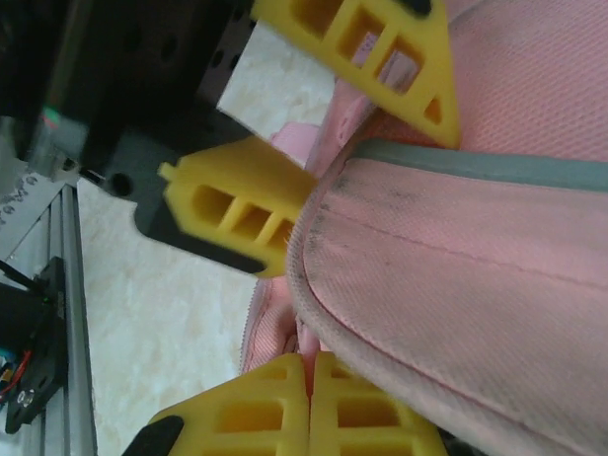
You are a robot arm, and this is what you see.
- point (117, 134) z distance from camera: 4 in
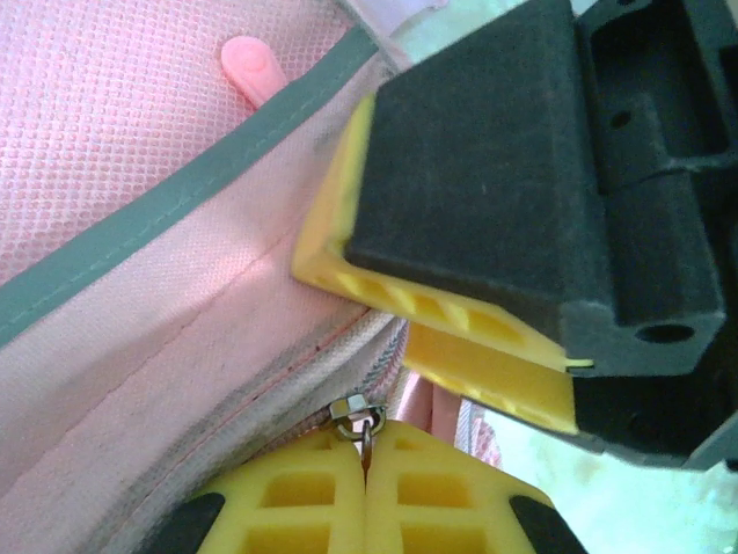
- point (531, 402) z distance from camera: 4 in
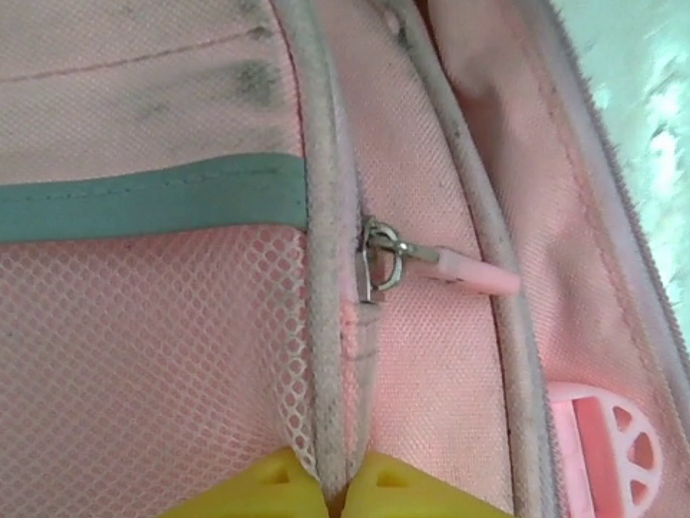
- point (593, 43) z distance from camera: 6 in
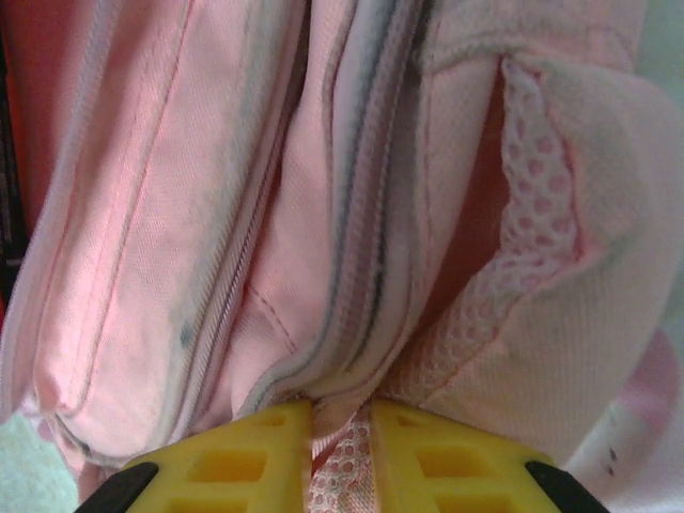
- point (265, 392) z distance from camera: 4 in
